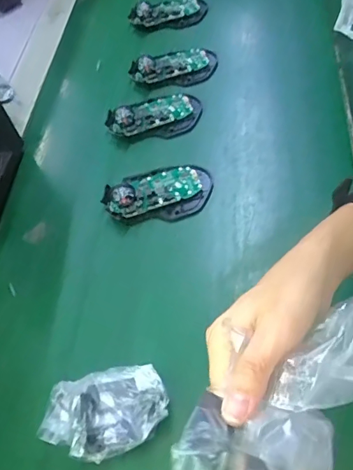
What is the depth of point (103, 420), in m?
0.336
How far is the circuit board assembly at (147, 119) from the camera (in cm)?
56.2
